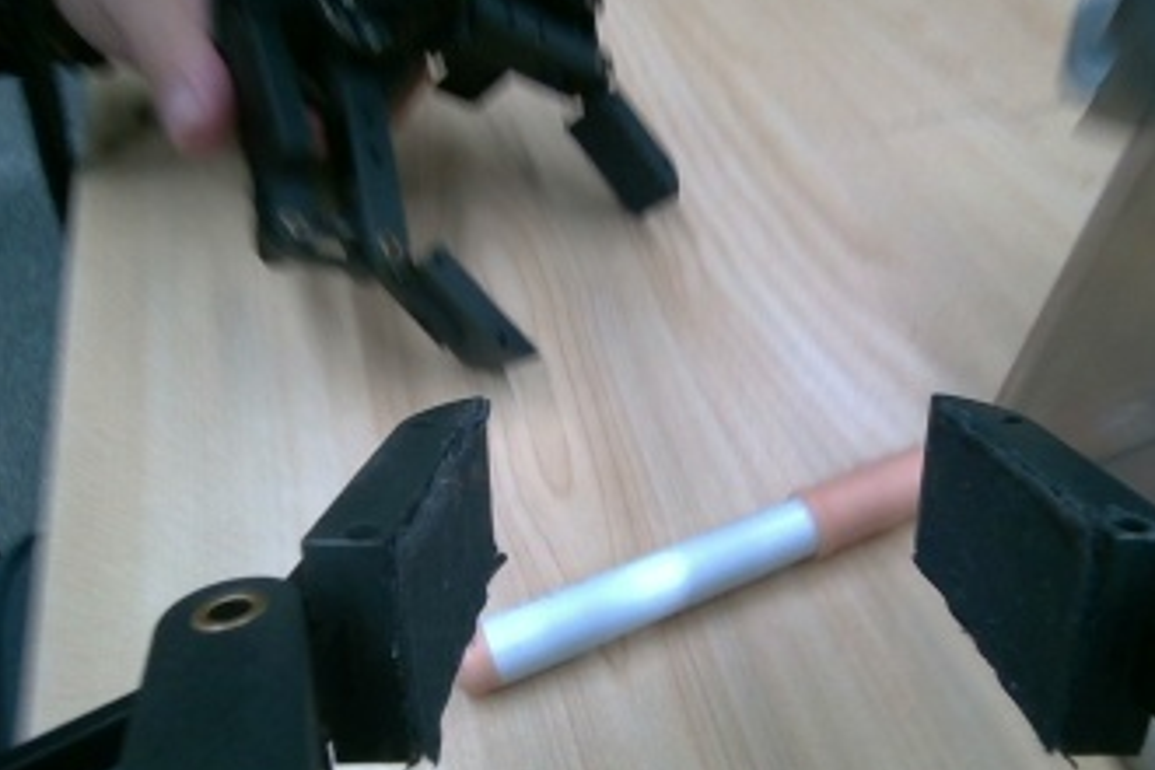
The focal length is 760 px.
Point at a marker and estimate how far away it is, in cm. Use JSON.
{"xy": [852, 509], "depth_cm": 19.3}
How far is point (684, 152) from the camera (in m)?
0.290
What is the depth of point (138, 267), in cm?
24.1
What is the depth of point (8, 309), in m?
1.048
